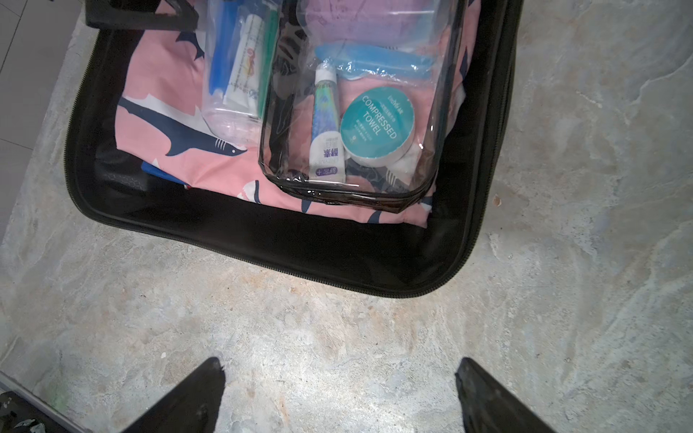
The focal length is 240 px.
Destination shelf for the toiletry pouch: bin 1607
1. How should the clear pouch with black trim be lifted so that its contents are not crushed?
Gently, by its trimmed edge
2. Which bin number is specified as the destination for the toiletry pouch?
The specified destination is bin 1607.
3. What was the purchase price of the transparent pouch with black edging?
The price of the pouch cannot be determined from the photo.
4. Distance of the small tube near [326, 138] relative to the point at [385, 73] in cm?
6.9 centimetres
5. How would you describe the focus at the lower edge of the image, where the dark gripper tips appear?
The dark gripper tips at the lower edge appear blurred.
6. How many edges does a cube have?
Twelve edges
7. From where this photo was taken, how far away is the point at [160, 135] in cm?
24.0 centimetres
8. Depth to the small tube near [326, 138], please. I need it in cm.
21.9 centimetres
